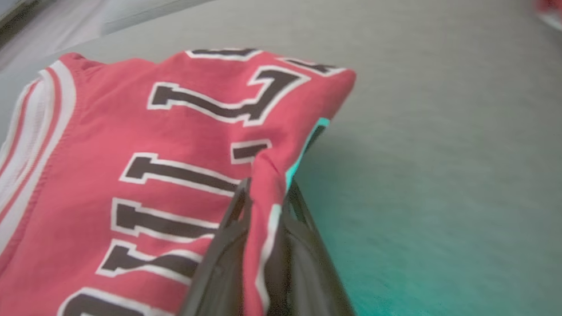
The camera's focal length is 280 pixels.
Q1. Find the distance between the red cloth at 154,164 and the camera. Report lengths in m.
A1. 0.108

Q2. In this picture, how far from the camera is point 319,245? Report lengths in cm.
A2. 7.2

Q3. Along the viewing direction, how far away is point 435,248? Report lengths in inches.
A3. 4.2

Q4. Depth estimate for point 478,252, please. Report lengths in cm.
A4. 10.3

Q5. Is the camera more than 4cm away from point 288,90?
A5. Yes

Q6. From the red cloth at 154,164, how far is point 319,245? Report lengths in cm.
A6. 7.2

